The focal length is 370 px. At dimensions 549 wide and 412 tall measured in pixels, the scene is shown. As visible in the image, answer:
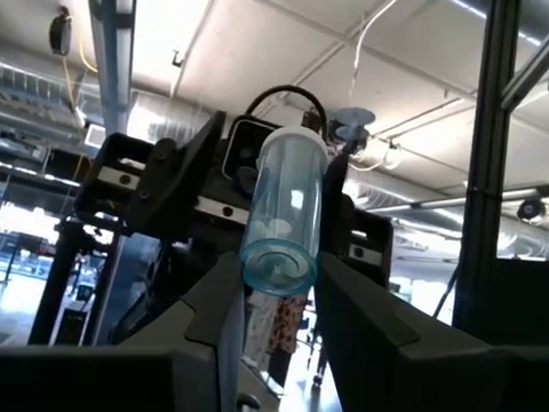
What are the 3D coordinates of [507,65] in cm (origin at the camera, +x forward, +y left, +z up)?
(52.9, -31.3, 18.9)

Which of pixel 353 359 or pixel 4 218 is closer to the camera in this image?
pixel 353 359

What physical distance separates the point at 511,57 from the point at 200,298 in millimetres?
611

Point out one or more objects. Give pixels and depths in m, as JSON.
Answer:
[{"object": "teal bottle", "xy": [281, 212], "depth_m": 0.108}]

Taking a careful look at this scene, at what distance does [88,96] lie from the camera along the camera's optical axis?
11.771 ft

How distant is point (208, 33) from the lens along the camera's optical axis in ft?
9.25

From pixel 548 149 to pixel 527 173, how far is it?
18.01 inches

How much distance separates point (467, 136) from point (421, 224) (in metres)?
1.55

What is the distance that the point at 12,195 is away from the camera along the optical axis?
4696mm

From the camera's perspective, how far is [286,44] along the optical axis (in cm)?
279.6

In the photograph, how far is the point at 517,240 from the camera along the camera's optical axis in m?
4.70

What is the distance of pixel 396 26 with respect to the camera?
99.71 inches

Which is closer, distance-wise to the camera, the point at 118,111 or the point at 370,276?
the point at 370,276

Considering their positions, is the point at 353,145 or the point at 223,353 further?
the point at 353,145

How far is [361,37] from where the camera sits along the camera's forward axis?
2.60 metres

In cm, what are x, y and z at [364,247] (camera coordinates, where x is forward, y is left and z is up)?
(23.1, -5.4, -2.6)

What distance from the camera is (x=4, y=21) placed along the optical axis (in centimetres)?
302.5

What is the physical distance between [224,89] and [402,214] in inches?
104.24
